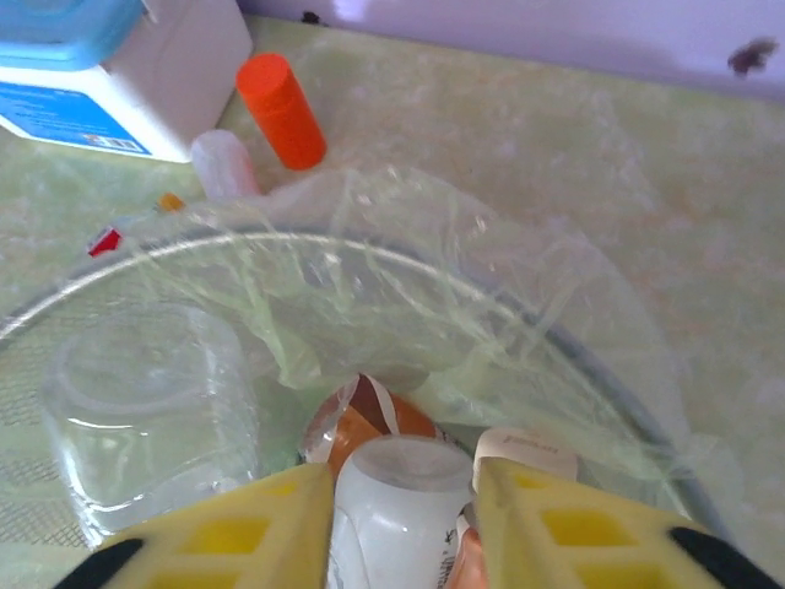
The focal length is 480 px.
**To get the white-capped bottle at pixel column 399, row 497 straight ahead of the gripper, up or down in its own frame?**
down

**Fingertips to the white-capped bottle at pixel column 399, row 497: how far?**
105 mm

